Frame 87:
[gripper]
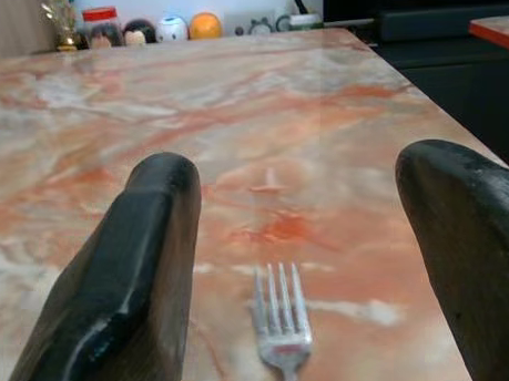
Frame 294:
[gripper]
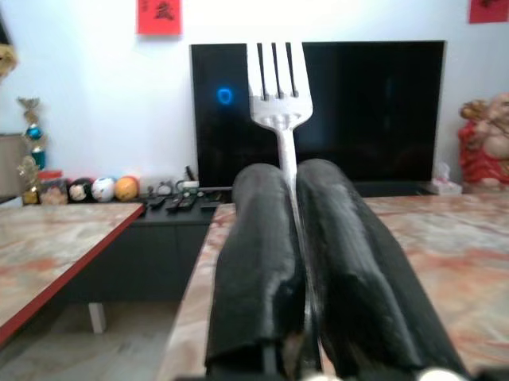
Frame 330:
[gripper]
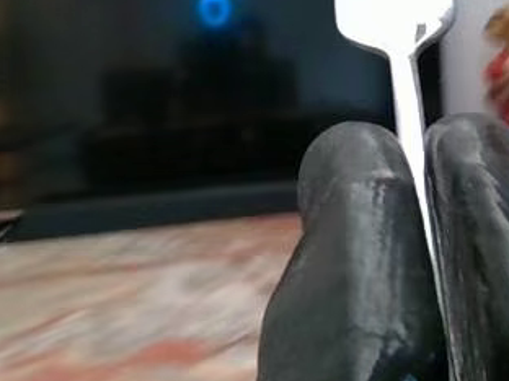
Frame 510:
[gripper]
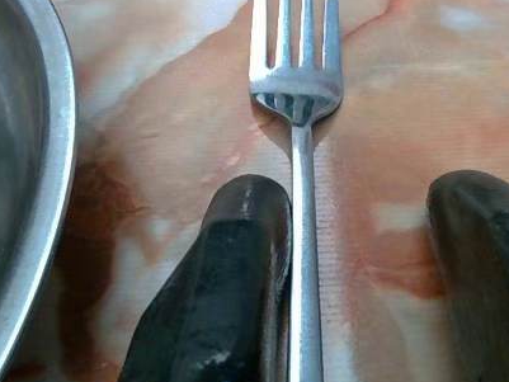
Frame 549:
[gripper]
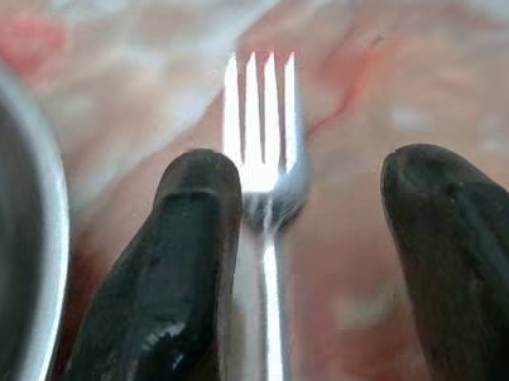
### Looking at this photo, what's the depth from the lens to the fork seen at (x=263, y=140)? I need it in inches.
roughly 5.8 inches

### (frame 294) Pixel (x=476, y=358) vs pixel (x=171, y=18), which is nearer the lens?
pixel (x=476, y=358)

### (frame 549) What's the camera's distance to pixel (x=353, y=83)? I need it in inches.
roughly 6.7 inches

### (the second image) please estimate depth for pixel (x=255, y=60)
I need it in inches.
roughly 5.1 inches

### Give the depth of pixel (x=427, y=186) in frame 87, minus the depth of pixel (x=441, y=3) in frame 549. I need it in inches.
-4.4 inches

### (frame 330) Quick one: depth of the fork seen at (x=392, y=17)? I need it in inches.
roughly 4.7 inches

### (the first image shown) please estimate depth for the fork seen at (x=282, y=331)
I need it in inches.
roughly 8.2 inches

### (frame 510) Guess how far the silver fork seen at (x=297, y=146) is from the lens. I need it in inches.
roughly 4.5 inches

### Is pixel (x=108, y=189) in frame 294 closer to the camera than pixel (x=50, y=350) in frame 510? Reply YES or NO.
NO

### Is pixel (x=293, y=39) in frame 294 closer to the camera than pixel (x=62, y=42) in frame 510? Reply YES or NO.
NO

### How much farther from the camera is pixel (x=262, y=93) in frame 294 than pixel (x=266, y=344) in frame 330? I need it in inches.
2.1 inches

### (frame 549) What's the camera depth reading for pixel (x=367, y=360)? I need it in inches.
roughly 4.4 inches

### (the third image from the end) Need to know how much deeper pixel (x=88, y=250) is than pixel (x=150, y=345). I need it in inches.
roughly 13.0 inches

